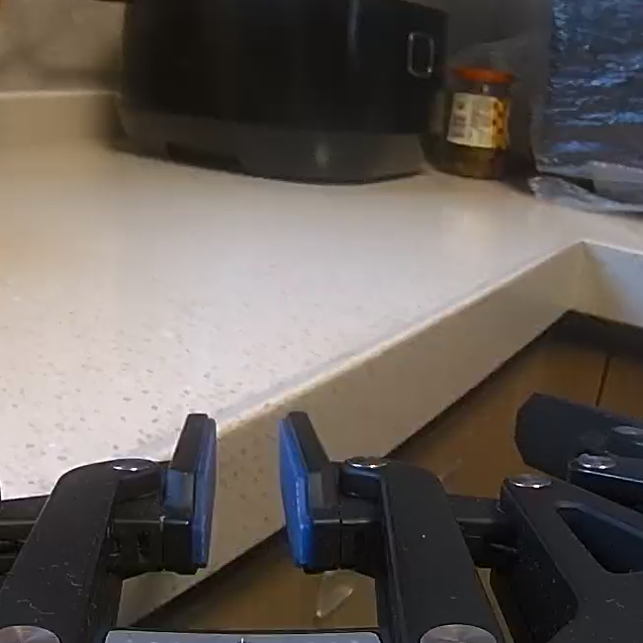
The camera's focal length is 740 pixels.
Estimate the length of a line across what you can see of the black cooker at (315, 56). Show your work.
Real size ≈ 32.3 cm
Opposite edges: (121, 41), (445, 67)
Size in pixels = √((445 − 121)² + (67 − 41)²) = 325 px
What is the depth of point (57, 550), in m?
0.08
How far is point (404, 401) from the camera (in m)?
0.30
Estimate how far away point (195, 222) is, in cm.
47.7
